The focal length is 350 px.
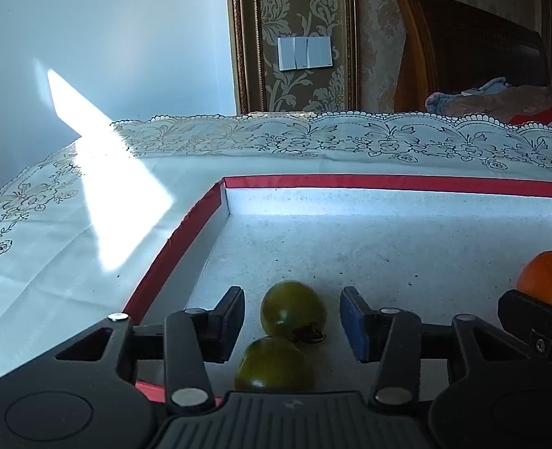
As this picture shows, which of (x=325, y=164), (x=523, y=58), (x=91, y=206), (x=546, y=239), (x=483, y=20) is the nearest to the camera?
(x=546, y=239)

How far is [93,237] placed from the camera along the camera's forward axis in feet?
0.92

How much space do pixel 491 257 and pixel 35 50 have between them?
88.7 cm

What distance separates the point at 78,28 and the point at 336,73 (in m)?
0.70

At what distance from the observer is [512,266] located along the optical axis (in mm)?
204

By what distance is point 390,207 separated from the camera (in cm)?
27.2

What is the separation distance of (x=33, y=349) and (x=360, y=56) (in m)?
1.12

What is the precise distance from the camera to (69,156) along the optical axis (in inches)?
19.54

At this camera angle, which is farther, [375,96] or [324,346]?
[375,96]

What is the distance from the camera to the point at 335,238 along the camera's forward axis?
0.26 meters

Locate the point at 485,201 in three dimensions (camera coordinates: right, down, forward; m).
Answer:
(0.176, -0.018, 0.255)

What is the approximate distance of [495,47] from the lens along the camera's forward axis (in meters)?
1.28

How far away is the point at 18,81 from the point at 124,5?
0.984ft

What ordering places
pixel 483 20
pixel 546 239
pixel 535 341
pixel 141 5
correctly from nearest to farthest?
pixel 535 341 < pixel 546 239 < pixel 141 5 < pixel 483 20

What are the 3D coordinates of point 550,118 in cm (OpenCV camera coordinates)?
(112.6, -42.8, 105.3)

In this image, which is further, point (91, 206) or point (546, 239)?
point (91, 206)

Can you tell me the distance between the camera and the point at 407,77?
1.07 m

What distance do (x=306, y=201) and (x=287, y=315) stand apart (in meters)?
0.14

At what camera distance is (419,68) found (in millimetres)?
1018

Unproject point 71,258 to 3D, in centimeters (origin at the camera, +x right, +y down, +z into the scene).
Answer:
(-17.0, 3.0, 25.2)

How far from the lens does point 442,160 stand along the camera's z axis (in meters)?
0.38

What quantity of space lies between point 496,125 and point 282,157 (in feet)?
1.26
